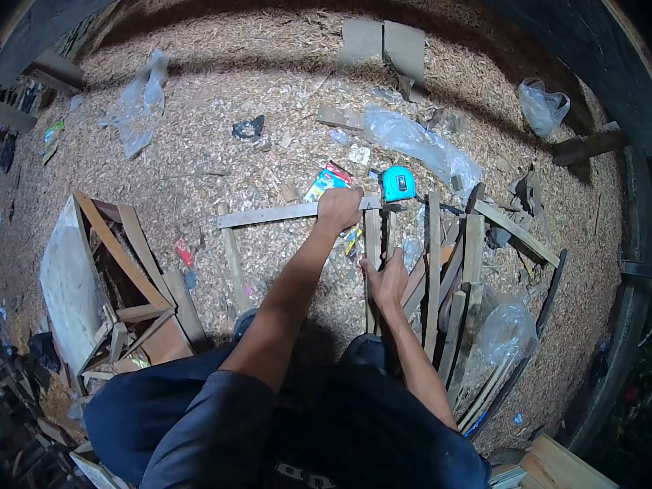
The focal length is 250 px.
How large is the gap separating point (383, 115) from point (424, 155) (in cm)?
13.9

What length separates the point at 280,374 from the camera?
0.236 meters

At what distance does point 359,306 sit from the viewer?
1.863 feet

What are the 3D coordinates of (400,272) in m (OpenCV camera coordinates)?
(0.148, 0.056, 0.482)

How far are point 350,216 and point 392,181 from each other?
0.447 ft

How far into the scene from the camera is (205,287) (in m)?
0.547

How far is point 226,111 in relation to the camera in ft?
1.724

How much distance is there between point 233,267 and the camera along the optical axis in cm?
52.1

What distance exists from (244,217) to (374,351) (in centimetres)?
40.0

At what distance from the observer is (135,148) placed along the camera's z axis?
0.506 m

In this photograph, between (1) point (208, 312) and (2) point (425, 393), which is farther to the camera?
(1) point (208, 312)

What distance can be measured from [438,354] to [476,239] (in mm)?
290

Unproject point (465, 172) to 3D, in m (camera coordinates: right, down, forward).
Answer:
(0.367, -0.187, 0.566)

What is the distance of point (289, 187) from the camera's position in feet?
1.791

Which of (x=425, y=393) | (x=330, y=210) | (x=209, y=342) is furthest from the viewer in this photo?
(x=209, y=342)

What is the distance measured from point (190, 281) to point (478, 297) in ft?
2.205

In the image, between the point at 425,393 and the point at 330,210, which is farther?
the point at 330,210

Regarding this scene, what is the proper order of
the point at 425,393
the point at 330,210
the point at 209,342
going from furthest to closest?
the point at 209,342
the point at 330,210
the point at 425,393

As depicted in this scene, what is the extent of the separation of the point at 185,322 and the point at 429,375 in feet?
1.770

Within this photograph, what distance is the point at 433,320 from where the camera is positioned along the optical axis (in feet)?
1.673

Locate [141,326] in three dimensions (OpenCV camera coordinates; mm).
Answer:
(-467, 210, 485)

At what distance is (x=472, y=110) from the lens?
52.3cm
